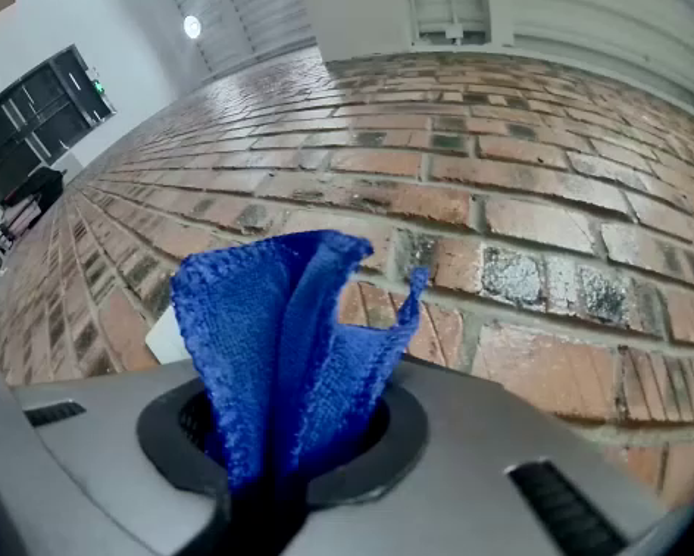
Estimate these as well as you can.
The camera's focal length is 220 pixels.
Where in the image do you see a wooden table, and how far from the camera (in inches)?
I don't see the wooden table anywhere in the frame.

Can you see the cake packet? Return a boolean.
false

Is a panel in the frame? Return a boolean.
true

